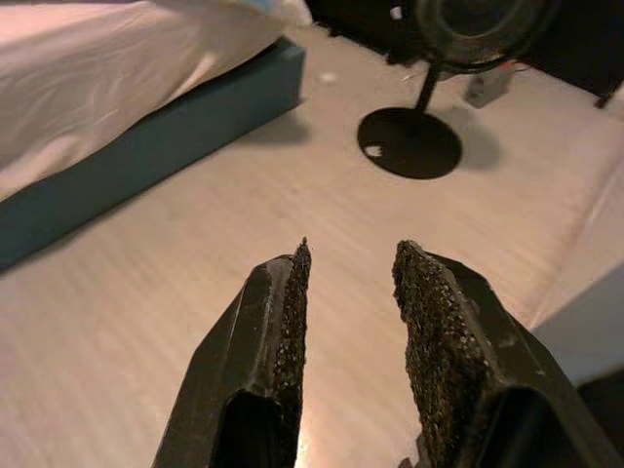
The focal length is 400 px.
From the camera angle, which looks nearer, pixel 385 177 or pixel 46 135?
pixel 46 135

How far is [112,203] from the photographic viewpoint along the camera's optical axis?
931 millimetres

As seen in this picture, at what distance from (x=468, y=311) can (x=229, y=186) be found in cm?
98.2

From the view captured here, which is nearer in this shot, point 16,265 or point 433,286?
point 433,286

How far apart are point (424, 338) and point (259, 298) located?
0.035 m

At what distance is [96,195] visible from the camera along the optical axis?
0.879m

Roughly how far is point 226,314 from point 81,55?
76.9 cm

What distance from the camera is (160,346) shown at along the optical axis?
2.518 ft

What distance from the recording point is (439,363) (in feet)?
0.238

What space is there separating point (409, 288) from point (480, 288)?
24 millimetres

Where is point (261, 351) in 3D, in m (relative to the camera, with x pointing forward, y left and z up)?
(0.064, 0.008, -0.020)

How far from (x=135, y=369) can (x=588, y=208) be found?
1.172 meters

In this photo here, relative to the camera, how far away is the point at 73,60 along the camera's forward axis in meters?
0.667

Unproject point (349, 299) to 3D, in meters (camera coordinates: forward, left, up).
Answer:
(0.848, -0.084, -0.154)

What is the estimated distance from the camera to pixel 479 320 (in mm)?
67

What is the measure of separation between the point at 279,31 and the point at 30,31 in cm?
56.0

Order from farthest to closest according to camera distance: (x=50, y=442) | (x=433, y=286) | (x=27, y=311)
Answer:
(x=27, y=311) → (x=50, y=442) → (x=433, y=286)

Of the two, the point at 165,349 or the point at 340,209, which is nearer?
the point at 165,349

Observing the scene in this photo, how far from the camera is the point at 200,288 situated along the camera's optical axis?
0.841m

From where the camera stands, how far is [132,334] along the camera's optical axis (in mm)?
778

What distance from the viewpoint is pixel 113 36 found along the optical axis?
694 millimetres

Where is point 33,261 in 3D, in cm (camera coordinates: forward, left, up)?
(85.3, 59.9, -7.3)

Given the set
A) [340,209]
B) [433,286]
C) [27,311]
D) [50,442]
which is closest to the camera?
[433,286]
